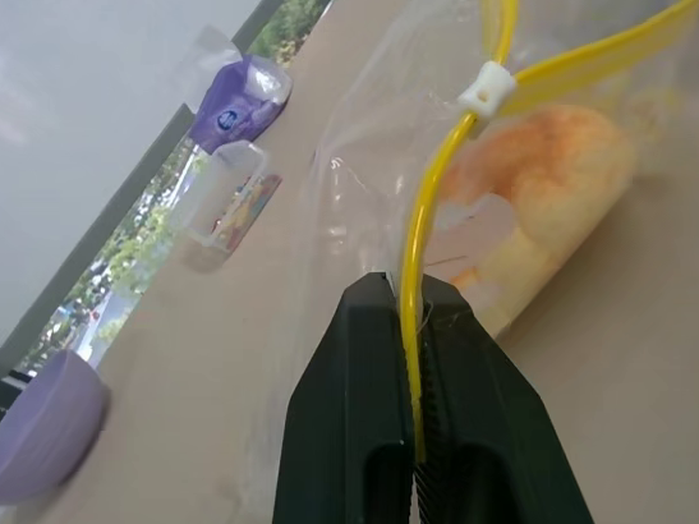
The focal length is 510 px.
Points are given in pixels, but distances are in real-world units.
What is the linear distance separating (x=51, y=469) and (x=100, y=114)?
0.550m

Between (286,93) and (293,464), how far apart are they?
63.0cm

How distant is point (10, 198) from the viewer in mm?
714

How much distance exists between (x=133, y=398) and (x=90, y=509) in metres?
0.094

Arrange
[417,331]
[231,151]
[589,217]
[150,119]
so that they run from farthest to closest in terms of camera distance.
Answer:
[150,119], [231,151], [589,217], [417,331]

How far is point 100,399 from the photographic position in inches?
17.71

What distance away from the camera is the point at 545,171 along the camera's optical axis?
16.9 centimetres

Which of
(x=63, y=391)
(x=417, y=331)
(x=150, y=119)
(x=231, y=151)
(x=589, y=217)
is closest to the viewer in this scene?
(x=417, y=331)

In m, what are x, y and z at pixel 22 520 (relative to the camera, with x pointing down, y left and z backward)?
(0.249, 0.314, -0.483)

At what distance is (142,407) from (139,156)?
522 millimetres

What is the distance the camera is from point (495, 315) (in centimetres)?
16.7

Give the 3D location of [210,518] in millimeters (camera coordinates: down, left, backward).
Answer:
(133, 72, -262)

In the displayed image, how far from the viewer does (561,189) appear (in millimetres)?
168

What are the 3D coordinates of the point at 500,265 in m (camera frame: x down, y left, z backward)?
(0.001, -0.050, -0.166)

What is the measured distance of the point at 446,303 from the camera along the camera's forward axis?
0.078m

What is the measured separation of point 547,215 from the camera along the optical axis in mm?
168

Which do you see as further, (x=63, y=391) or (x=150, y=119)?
(x=150, y=119)

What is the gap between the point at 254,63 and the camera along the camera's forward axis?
63.8 cm

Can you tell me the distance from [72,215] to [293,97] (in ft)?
1.308

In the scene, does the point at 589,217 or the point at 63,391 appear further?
the point at 63,391

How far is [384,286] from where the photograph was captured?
8.3 cm

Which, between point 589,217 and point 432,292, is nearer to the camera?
point 432,292

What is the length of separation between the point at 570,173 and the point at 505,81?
9.8 cm
